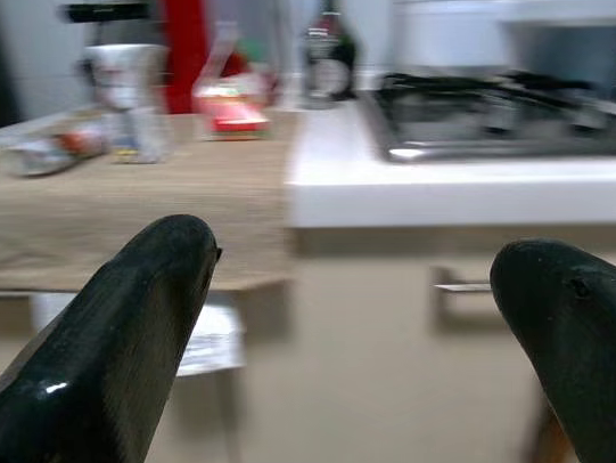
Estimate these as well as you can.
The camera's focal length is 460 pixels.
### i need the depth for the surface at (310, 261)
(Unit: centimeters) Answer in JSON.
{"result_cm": 38.4}

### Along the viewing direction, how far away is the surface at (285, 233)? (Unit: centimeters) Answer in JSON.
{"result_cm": 34.4}

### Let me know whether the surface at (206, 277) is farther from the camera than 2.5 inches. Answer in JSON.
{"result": true}

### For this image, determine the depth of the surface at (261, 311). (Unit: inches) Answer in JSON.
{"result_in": 16.0}

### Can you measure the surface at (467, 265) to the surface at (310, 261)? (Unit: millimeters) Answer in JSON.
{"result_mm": 130}

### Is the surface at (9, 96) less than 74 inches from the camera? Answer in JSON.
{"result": true}

